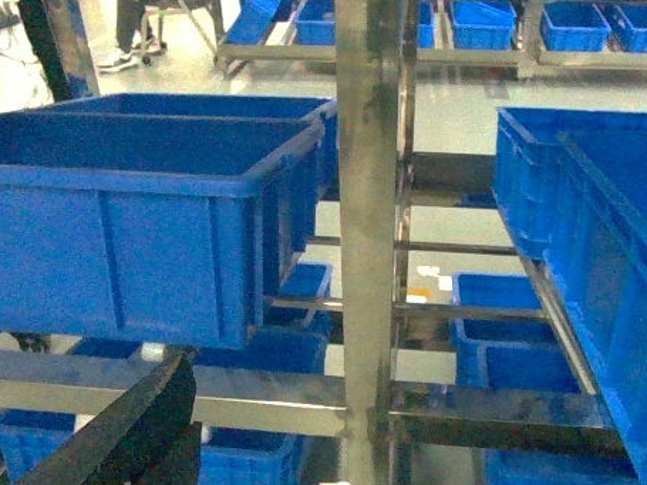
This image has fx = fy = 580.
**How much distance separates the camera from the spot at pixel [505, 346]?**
Approx. 97.9 cm.

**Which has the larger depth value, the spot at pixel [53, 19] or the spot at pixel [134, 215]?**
The spot at pixel [53, 19].

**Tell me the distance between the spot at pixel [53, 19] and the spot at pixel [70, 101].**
Approx. 23.3 cm.

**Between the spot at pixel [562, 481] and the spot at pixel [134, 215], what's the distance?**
Approx. 57.5 cm.

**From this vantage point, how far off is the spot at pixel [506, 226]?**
Approx. 85.3 cm.

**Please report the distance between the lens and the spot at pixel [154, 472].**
Approx. 8.8 cm.

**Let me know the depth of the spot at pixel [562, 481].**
Approx. 67.9 cm.

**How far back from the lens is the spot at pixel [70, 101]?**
Approx. 95.1 cm.

